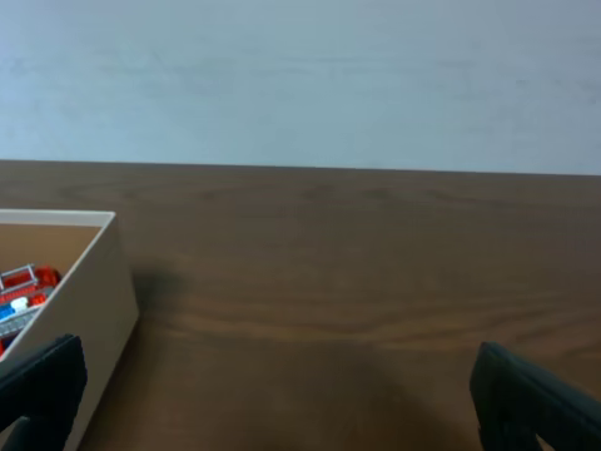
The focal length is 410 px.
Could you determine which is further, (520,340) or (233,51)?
(233,51)

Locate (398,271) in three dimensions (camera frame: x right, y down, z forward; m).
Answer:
(0.095, 0.045, 0.406)

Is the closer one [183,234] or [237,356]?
[237,356]

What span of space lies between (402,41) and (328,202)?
0.222 m

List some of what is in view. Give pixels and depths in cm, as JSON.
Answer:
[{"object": "pale wall", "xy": [276, 75], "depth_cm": 53.8}]

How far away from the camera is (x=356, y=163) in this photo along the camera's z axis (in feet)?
1.986

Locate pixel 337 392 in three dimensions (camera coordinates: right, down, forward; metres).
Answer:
(0.025, 0.116, 0.284)

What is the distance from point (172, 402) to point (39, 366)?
0.710 feet

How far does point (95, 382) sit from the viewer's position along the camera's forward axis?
256 millimetres

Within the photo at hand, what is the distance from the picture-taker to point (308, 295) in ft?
1.216

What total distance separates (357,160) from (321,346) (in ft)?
1.140

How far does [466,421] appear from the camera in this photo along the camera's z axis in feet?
0.888

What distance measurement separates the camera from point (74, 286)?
22.4 cm

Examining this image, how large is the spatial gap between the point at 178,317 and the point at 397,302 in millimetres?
191

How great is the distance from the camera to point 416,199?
1.755ft

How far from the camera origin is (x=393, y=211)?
0.507m

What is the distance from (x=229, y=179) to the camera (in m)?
0.569

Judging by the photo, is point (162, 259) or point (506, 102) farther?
point (506, 102)
